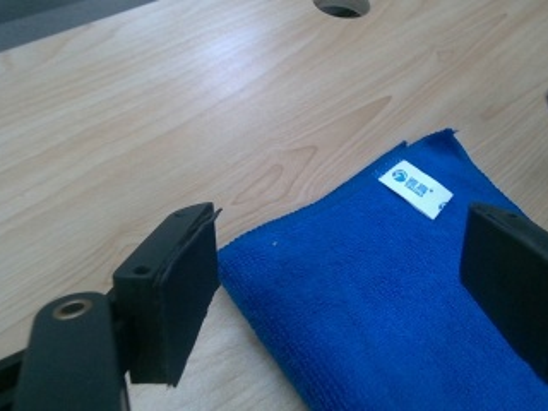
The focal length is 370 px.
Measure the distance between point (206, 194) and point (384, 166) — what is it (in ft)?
0.321

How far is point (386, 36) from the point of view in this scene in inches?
11.24

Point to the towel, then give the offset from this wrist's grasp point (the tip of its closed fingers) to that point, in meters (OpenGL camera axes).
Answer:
(382, 315), offset (0.031, -0.042, -0.049)

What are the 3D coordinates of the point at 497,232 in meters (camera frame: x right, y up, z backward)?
(0.053, -0.006, -0.084)

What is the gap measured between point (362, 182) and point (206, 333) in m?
0.109

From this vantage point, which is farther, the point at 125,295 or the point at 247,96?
the point at 247,96

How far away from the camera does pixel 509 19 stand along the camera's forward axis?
310 mm

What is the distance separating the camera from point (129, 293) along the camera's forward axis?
0.220ft

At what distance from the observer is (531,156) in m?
0.221

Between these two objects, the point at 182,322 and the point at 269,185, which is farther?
the point at 269,185

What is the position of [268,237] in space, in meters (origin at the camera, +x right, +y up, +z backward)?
(-0.003, -0.015, -0.177)

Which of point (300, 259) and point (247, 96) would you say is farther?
point (247, 96)

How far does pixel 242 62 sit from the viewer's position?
0.849 ft

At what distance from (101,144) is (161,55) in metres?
0.084

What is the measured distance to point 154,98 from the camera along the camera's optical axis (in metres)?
0.235

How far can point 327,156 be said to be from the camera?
215 mm

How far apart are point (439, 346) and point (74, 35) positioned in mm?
297

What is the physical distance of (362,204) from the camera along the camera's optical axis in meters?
0.191
